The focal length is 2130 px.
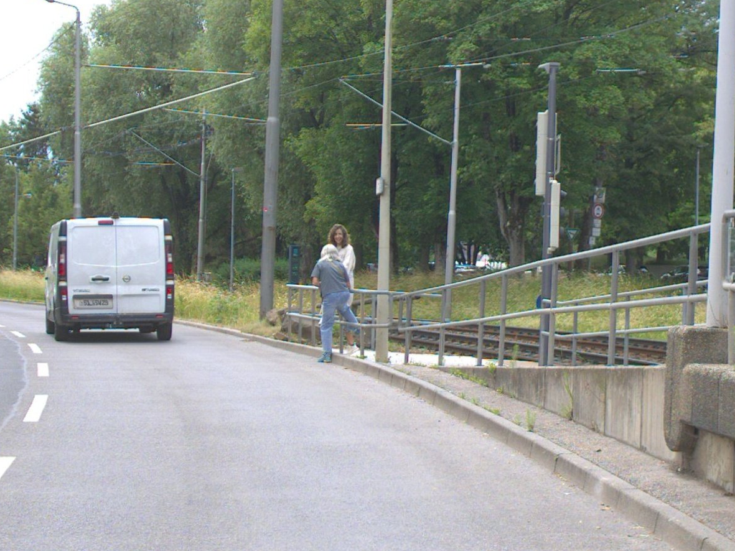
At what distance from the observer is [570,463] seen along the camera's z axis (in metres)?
14.1

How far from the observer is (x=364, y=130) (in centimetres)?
7978

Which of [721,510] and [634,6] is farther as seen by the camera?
[634,6]

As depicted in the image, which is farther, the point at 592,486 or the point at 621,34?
the point at 621,34

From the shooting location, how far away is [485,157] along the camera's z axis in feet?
253

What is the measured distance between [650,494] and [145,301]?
2102 centimetres

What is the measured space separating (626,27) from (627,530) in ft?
201

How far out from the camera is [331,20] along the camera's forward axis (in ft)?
252

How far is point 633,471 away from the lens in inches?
525

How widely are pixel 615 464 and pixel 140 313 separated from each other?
19.4 metres

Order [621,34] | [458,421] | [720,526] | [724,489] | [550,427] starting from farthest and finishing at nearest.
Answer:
[621,34]
[458,421]
[550,427]
[724,489]
[720,526]

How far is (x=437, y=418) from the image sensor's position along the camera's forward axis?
19095 millimetres

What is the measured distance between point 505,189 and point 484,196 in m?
2.38

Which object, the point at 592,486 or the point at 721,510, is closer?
the point at 721,510

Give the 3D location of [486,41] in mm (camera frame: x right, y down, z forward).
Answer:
(3760, -7335, 67389)

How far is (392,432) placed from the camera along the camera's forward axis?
17745 mm

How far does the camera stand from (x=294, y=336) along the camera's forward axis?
32.6 m

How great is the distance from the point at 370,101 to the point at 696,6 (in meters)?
13.6

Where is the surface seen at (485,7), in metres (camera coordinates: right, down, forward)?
(3.74, -8.43, 67.61)

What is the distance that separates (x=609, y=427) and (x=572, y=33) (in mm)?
53398

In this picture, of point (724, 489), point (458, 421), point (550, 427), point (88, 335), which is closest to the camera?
point (724, 489)

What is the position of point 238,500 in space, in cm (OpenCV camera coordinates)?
(-78, 134, 1278)

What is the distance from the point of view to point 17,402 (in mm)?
20451
